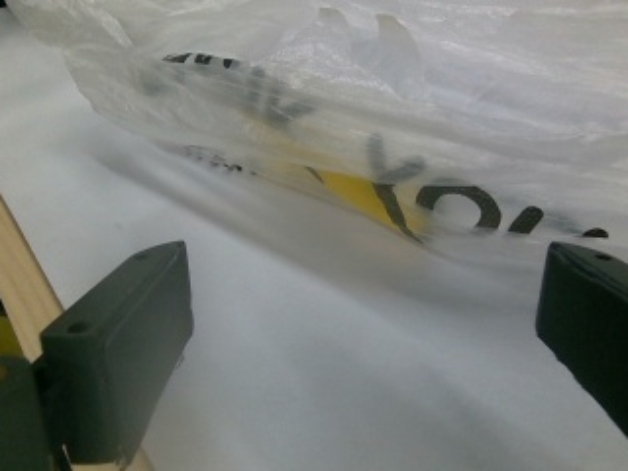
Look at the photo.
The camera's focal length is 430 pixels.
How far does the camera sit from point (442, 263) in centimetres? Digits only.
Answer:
16.5
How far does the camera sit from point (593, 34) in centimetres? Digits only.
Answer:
27.4
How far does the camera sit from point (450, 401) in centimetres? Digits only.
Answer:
13.2
